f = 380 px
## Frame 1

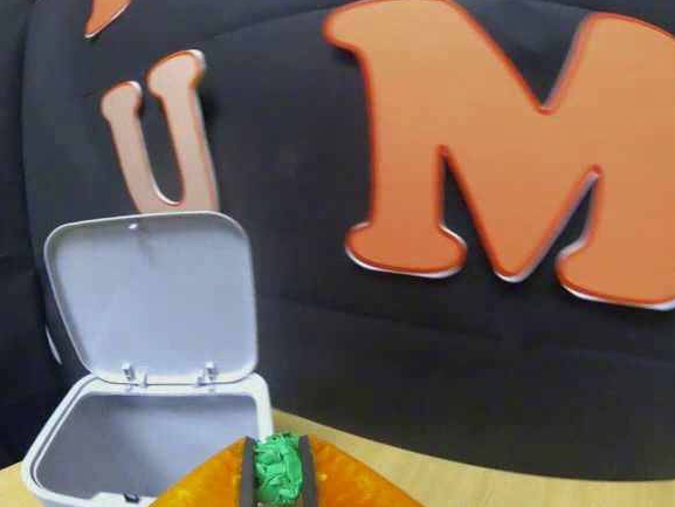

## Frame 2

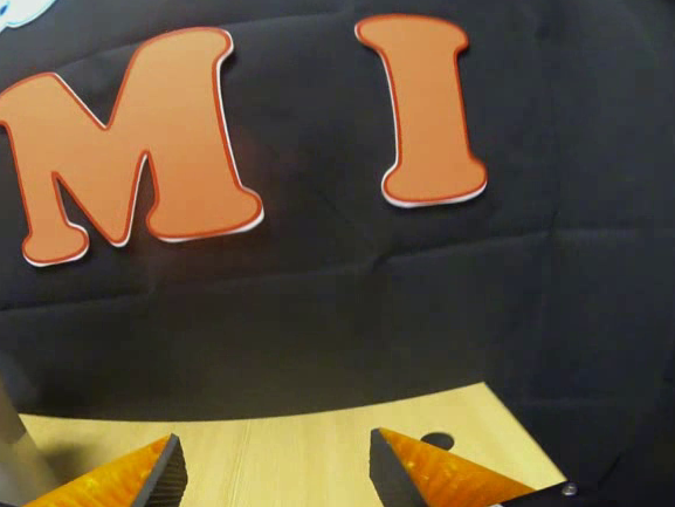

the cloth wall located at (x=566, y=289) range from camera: 574 mm.
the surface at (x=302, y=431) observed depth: 559 mm.
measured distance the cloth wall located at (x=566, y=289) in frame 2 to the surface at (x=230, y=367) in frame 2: 591 mm.
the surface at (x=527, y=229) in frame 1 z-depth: 361 mm.
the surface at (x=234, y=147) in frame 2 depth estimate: 443 mm.
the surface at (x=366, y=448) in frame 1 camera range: 563 mm.
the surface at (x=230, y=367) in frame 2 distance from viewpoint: 548 mm.
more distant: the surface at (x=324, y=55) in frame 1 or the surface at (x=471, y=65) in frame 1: The surface at (x=324, y=55) in frame 1.
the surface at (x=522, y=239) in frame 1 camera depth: 367 mm.
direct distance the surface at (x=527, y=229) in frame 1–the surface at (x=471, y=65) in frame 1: 198 mm.
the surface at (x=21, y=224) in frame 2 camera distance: 419 mm.
